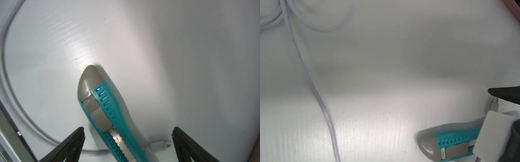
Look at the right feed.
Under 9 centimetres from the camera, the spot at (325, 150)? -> no
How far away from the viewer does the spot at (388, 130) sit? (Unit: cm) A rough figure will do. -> 19 centimetres
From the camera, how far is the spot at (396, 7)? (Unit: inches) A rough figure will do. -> 7 inches
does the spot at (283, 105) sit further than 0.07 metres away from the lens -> yes
